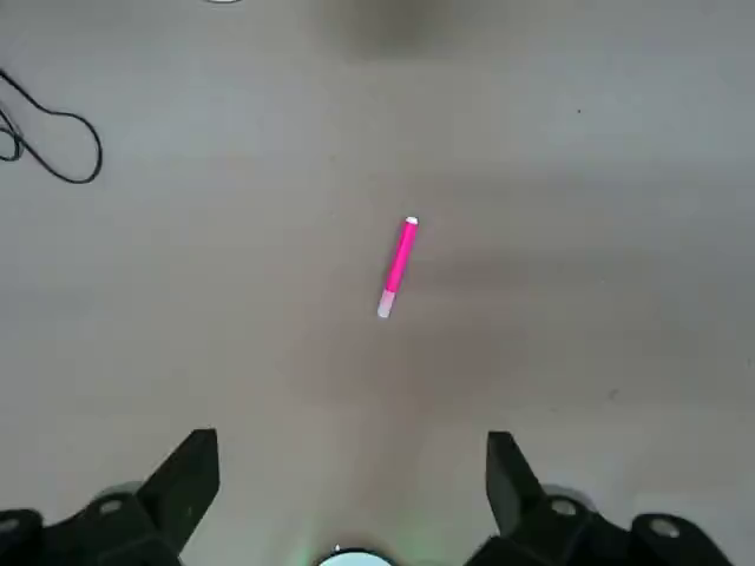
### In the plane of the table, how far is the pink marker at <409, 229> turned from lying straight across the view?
Roughly 73 degrees

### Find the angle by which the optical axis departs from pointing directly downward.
Roughly 16 degrees

